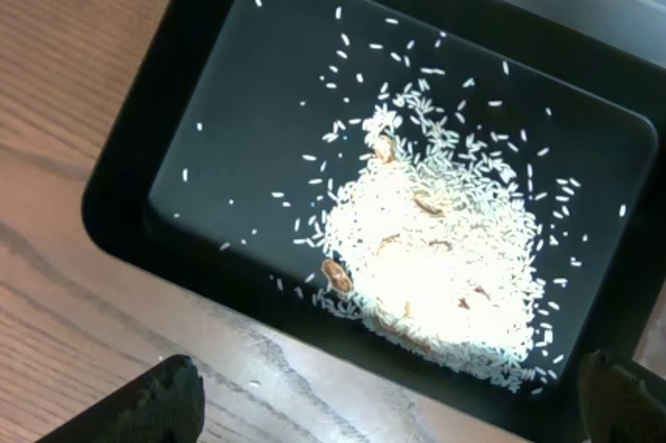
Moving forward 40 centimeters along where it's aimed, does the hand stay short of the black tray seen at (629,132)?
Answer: no
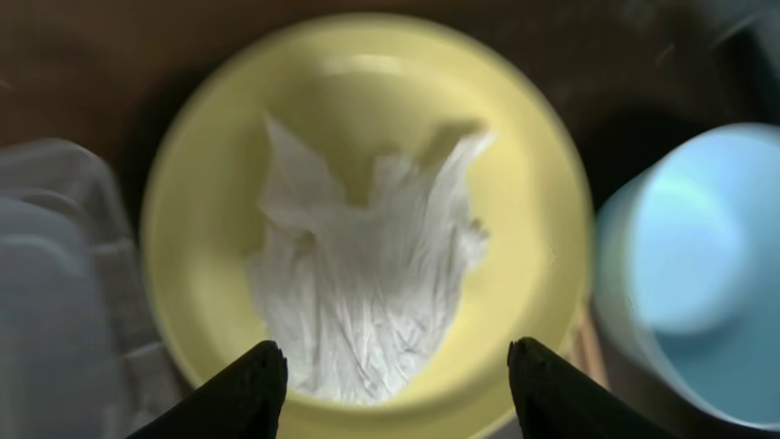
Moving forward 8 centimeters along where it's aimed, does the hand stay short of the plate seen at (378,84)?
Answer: yes
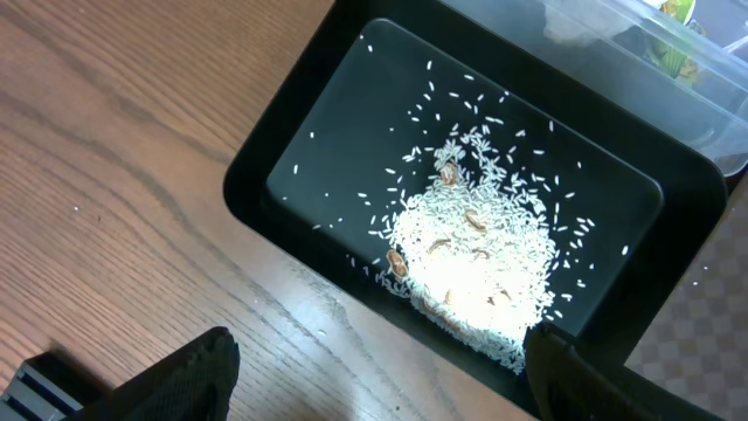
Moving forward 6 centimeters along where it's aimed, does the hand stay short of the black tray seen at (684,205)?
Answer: yes
